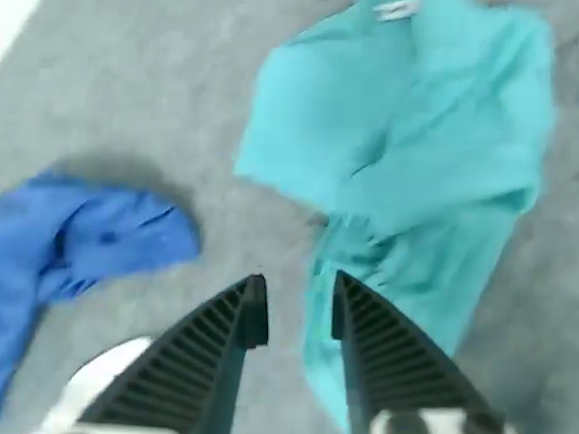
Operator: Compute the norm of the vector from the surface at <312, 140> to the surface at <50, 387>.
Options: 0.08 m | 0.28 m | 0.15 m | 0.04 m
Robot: 0.28 m
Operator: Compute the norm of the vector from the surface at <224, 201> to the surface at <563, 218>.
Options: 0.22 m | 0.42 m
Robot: 0.22 m
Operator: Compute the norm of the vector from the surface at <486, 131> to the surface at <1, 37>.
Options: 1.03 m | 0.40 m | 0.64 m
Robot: 0.40 m
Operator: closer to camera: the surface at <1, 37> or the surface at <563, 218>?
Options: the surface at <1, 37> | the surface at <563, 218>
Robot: the surface at <563, 218>
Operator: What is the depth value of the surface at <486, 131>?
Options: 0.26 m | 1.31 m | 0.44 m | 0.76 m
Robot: 0.26 m
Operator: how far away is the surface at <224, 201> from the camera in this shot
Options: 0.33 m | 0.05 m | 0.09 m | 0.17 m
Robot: 0.33 m
